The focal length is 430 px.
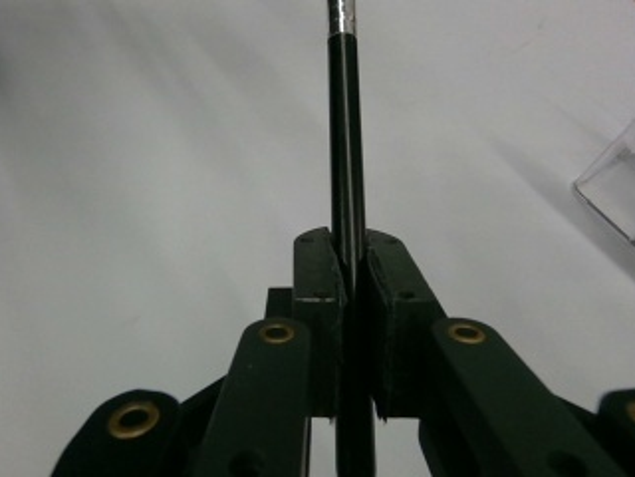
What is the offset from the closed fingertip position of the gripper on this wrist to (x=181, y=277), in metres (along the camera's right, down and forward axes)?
(-0.066, 0.011, 0.078)

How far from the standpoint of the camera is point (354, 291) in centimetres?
8.2

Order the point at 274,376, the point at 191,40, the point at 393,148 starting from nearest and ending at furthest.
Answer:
the point at 274,376
the point at 393,148
the point at 191,40

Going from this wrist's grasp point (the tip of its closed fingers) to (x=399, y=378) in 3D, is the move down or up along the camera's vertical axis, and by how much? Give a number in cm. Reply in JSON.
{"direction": "down", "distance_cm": 1.7}

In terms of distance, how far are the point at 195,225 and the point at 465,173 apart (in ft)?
0.478

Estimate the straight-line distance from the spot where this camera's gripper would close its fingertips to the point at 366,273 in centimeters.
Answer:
3.1

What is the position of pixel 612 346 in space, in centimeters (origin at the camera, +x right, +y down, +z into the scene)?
(13.0, 4.8, 19.3)

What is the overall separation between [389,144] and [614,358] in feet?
0.486

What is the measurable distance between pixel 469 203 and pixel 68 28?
26.8 cm

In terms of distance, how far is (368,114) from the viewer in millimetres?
254

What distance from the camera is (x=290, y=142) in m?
0.238

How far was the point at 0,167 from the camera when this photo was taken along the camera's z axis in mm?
210

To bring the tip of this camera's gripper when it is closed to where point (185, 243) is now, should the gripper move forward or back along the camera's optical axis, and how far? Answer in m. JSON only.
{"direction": "forward", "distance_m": 0.087}

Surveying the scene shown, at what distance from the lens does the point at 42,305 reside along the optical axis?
17.7 centimetres

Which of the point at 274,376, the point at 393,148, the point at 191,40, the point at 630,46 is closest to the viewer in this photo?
the point at 274,376

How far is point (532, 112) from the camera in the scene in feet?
0.881

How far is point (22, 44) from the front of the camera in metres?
0.257

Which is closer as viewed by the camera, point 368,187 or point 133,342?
point 133,342

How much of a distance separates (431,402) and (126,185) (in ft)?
0.624

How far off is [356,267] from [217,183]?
152 millimetres

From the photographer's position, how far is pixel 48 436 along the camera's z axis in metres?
0.153

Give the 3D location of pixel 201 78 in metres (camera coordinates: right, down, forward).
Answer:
(-0.070, -0.096, 0.257)

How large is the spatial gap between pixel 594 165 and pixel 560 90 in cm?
8.2

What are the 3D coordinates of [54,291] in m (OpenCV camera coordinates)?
(-0.113, 0.023, 0.181)

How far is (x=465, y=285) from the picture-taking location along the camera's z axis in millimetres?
202

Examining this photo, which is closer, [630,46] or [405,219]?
[405,219]
